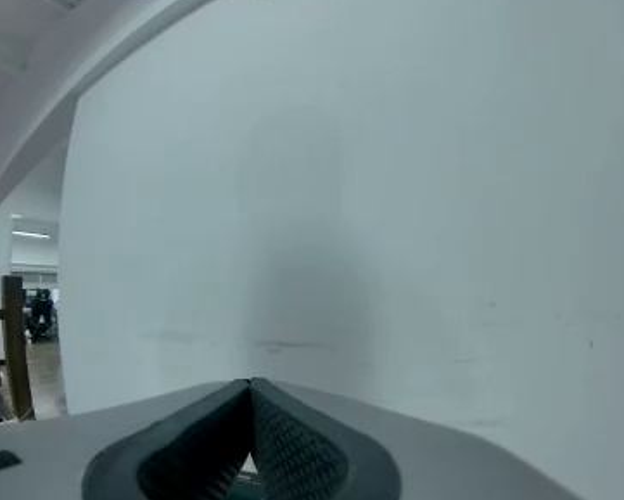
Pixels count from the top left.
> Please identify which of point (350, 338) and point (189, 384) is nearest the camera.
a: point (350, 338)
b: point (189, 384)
a: point (350, 338)
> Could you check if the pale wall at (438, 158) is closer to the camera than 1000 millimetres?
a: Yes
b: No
a: Yes
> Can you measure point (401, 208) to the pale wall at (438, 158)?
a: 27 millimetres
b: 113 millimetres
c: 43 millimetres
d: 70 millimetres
b: 113 millimetres
